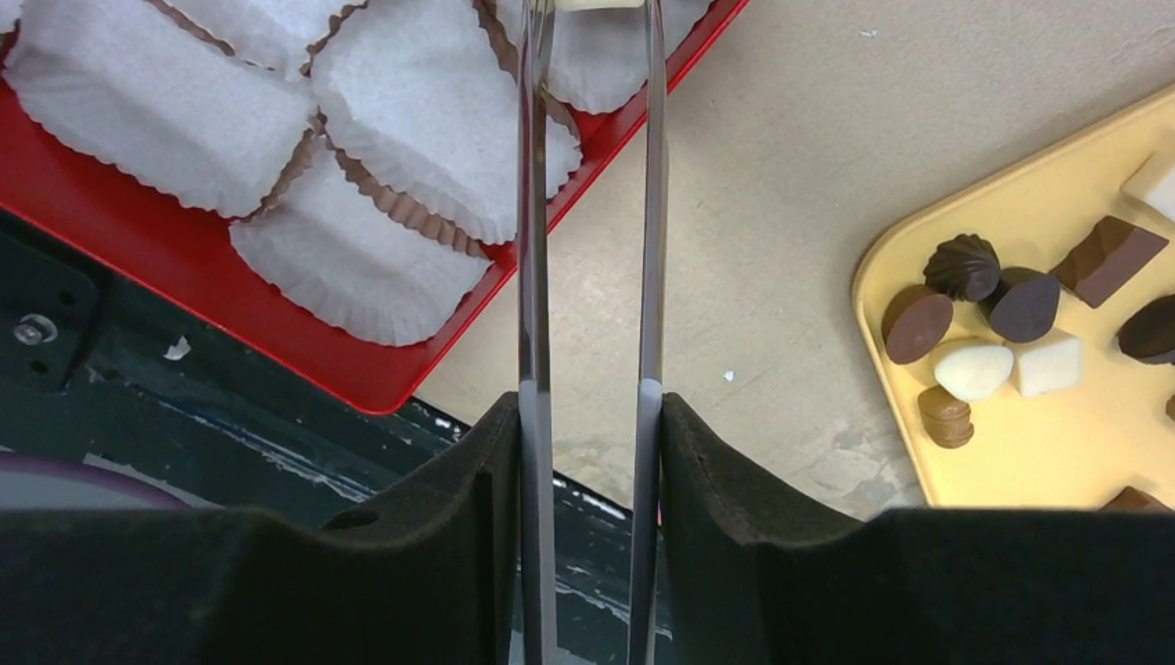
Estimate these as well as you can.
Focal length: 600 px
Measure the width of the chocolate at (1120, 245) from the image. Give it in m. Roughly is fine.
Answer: Approx. 0.02 m.
